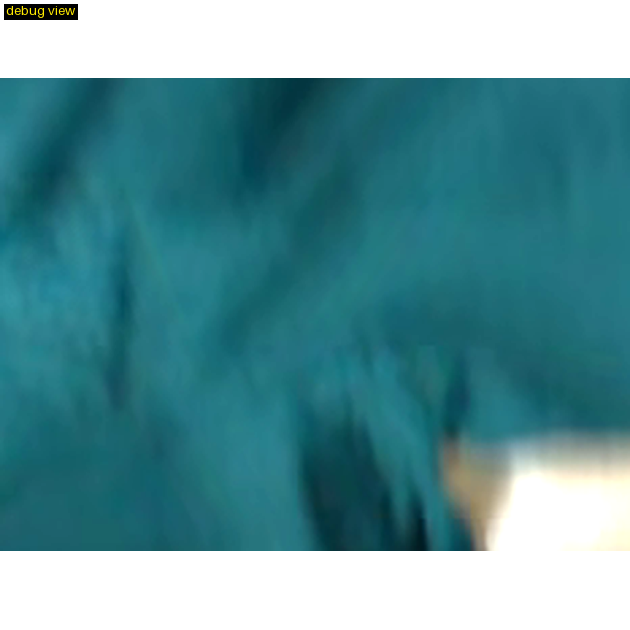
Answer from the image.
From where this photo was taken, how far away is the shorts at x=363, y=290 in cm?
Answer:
~36.3 centimetres.
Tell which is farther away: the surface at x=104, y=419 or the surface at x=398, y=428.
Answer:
The surface at x=104, y=419.
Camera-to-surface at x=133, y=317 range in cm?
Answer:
~41.4 centimetres.
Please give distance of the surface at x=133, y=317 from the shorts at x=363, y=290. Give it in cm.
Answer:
~11.3 centimetres.
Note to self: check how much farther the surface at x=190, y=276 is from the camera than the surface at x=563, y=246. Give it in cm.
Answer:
~8.0 centimetres.
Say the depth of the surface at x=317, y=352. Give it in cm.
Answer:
~36.7 centimetres.
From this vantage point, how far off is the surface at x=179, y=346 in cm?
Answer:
~39.9 centimetres.
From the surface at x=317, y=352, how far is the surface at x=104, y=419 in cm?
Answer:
~10.6 centimetres.
